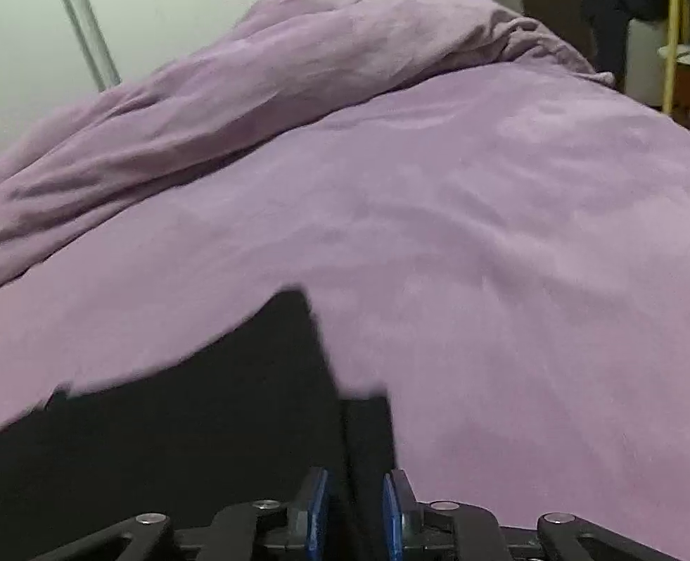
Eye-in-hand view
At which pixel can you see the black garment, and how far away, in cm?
(178, 445), 20.2cm

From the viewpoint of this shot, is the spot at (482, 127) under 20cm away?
No.

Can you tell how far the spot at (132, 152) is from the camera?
Looks like 66.1cm.

